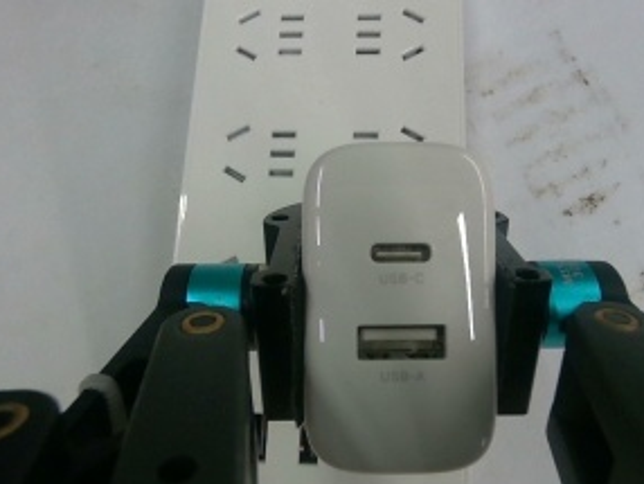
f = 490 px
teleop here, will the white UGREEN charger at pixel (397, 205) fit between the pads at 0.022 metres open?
no
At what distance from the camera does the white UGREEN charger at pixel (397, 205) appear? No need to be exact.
approx. 9 centimetres
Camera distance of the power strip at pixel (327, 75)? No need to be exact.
approx. 15 centimetres
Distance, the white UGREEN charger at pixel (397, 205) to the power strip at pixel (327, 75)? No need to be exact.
approx. 8 centimetres
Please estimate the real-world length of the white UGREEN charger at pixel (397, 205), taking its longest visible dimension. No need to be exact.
approx. 6 centimetres
